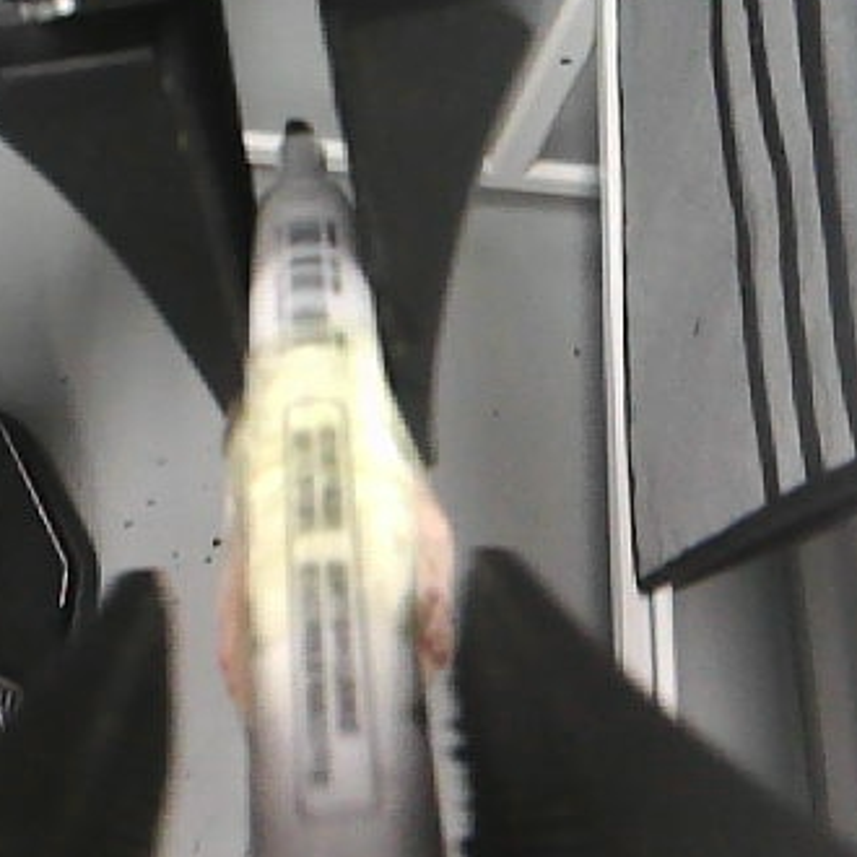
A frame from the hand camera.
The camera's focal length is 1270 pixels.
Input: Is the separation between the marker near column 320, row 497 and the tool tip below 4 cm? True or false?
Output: True
